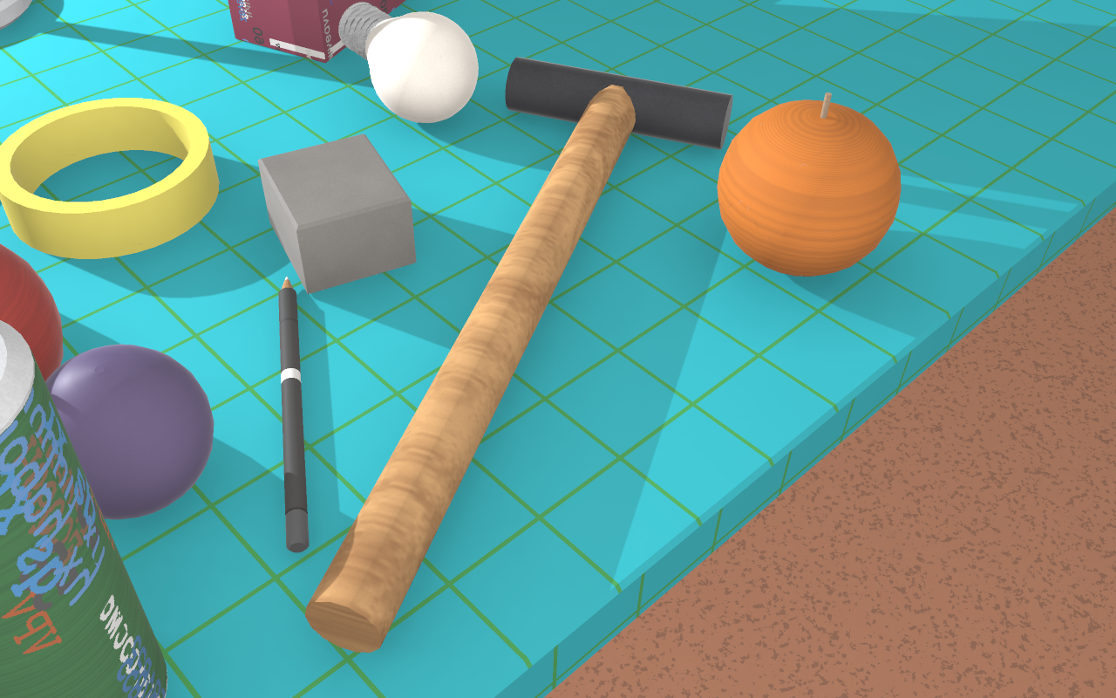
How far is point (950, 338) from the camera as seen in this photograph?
0.464m

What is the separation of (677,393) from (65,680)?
23.1cm

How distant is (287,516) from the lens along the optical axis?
35.6cm

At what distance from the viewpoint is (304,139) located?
530 mm

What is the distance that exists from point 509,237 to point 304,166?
0.093 m

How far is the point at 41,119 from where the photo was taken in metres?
0.493

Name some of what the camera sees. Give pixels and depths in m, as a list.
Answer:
- ball (133,426): 0.326 m

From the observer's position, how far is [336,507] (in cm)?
36.6

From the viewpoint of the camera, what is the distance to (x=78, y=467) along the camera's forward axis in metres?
0.253

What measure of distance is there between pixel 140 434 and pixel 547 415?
5.61 inches

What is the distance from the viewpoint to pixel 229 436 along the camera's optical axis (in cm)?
38.8

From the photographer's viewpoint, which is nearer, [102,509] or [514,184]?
[102,509]

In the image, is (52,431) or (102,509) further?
(102,509)

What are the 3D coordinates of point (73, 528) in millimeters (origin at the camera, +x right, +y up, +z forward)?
(-111, -41, 247)

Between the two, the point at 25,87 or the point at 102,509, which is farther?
the point at 25,87

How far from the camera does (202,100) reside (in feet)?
1.816

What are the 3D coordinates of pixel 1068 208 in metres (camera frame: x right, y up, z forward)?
(0.239, 0.066, 0.503)

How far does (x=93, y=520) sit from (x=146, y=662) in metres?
0.057
